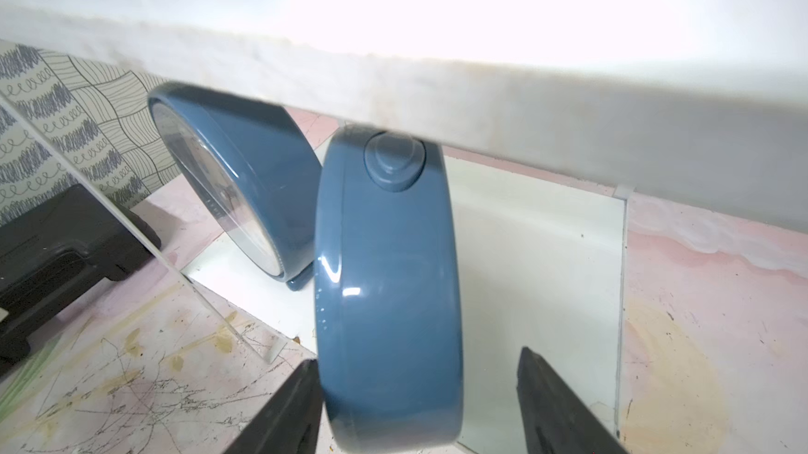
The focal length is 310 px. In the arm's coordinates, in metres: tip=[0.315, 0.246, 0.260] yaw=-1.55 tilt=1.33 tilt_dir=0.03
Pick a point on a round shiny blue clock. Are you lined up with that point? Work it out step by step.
Round shiny blue clock: at (391, 289)
Spot straight below the gripper: (419, 373)
Error right in the picture ~ -0.005 m
Error up in the picture ~ 0.005 m
Picture right, in the arm's axes = (cos(yaw), sin(yaw)) = (cos(-1.55), sin(-1.55)) = (0.021, -1.000)
Picture up, in the arm's axes = (-sin(yaw), cos(yaw)) = (1.000, 0.021)
Move = error right * picture right + error up * picture up = -0.005 * (0.021, -1.000) + 0.005 * (1.000, 0.021) = (0.005, 0.005) m
New position = tip + move = (0.315, 0.246) + (0.005, 0.005) = (0.320, 0.251) m
Distance to move = sqrt(0.005**2 + 0.005**2) = 0.007 m
Lined up (within 0.02 m)? 0.007 < 0.02, so yes
